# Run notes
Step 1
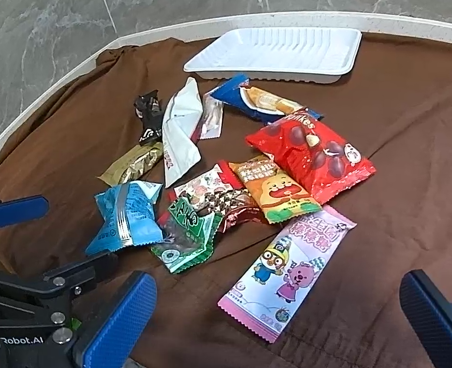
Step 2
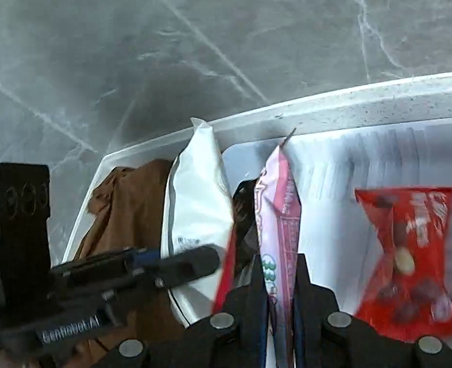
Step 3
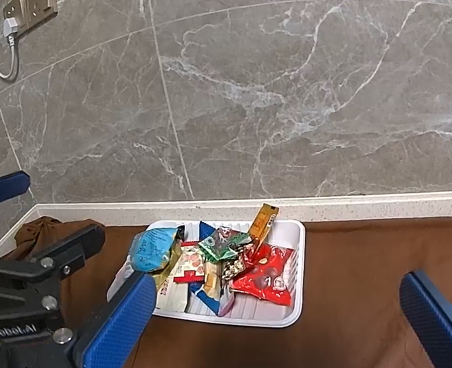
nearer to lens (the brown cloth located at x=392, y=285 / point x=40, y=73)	the brown cloth located at x=392, y=285
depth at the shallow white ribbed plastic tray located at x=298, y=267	373 mm
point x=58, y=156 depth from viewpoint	555 mm
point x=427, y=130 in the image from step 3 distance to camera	349 mm
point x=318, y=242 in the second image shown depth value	240 mm
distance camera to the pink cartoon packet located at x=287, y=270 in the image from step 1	209 mm
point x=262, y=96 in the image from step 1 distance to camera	340 mm
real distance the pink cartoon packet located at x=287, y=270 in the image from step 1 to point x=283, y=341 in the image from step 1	53 mm
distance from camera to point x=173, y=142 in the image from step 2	398 mm
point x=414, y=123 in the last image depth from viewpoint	351 mm
